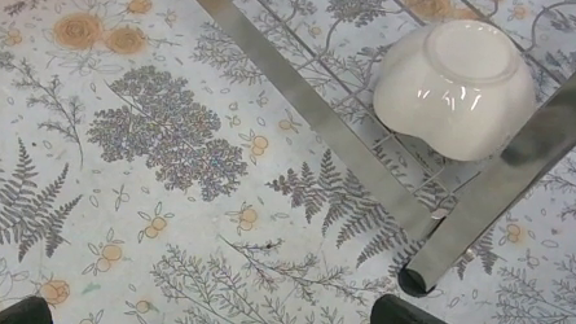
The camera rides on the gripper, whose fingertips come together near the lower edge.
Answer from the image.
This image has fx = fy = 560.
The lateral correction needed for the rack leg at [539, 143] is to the right.
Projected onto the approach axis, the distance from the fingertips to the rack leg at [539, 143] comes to 10cm.
